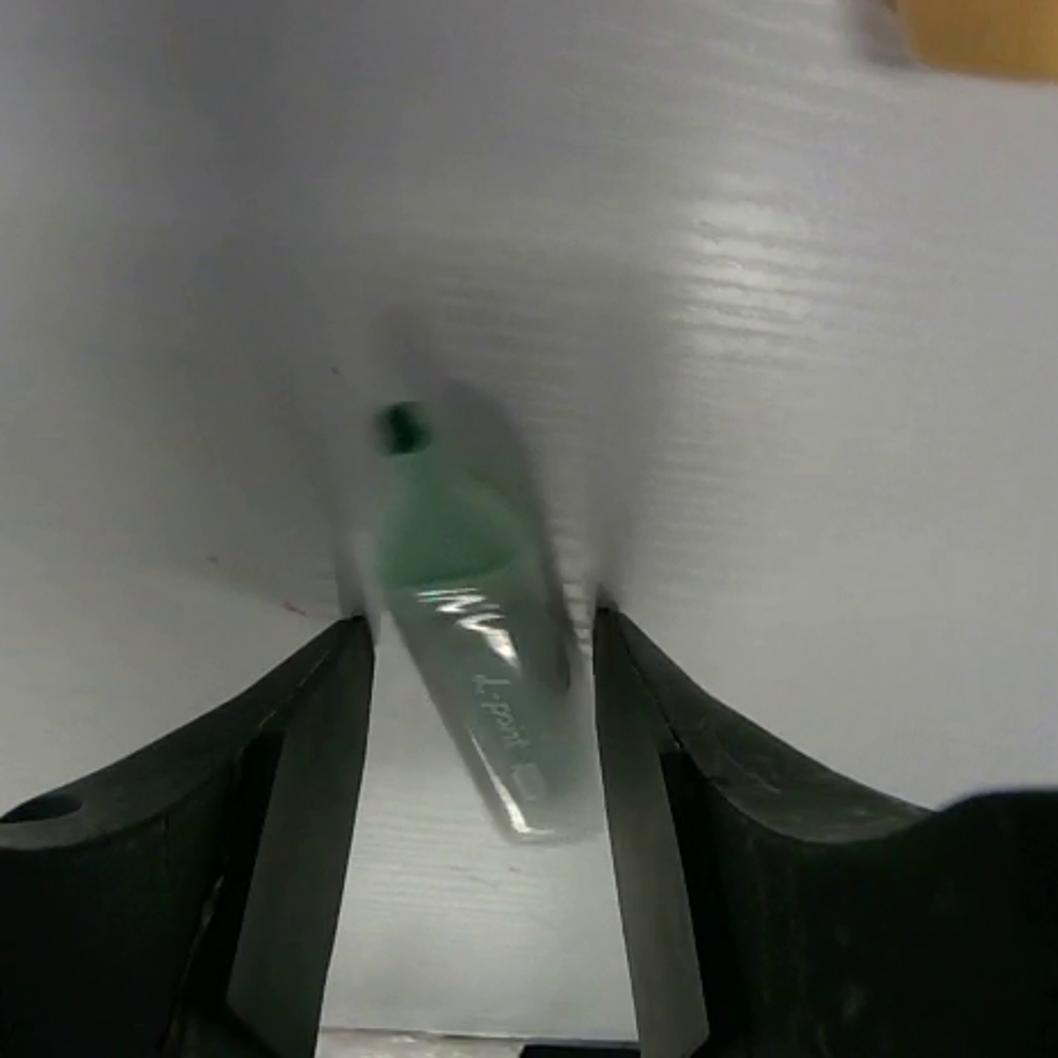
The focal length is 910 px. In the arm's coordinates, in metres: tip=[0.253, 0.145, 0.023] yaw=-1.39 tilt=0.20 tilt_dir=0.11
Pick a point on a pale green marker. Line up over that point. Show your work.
Pale green marker: at (498, 698)
Spot straight below the gripper: (481, 633)
Error right in the image ≈ 0.002 m
Error up in the image ≈ -0.003 m
Image right, in the arm's axes = (cos(yaw), sin(yaw)) = (cos(-1.39), sin(-1.39)) = (0.180, -0.984)
Image up, in the arm's axes = (-sin(yaw), cos(yaw)) = (0.984, 0.180)
Move = error right × image right + error up × image up = 0.002 × (0.180, -0.984) + (-0.003) × (0.984, 0.180) = (-0.003, -0.003) m
Goal = tip + move = (0.253, 0.145) + (-0.003, -0.003) = (0.250, 0.142) m
Distance to move = √((-0.003)² + (-0.003)²) = 0.004 m
Lined up already (within 0.02 m)? 0.004 < 0.02, so yes
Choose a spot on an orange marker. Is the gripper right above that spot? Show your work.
Orange marker: at (1040, 10)
Spot straight below the gripper: (481, 633)
Error right in the image ≈ 0.049 m
Error up in the image ≈ 0.094 m
Image right, in the arm's axes = (cos(yaw), sin(yaw)) = (cos(-1.39), sin(-1.39)) = (0.180, -0.984)
Image up, in the arm's axes = (-sin(yaw), cos(yaw)) = (0.984, 0.180)
Move = error right × image right + error up × image up = 0.049 × (0.180, -0.984) + 0.094 × (0.984, 0.180) = (0.101, -0.031) m
Goal = tip + move = (0.253, 0.145) + (0.101, -0.031) = (0.354, 0.114) m
Distance to move = √(0.101² + (-0.031)²) = 0.106 m
Lined up (within 0.02 m)? 0.106 ≥ 0.02, so no
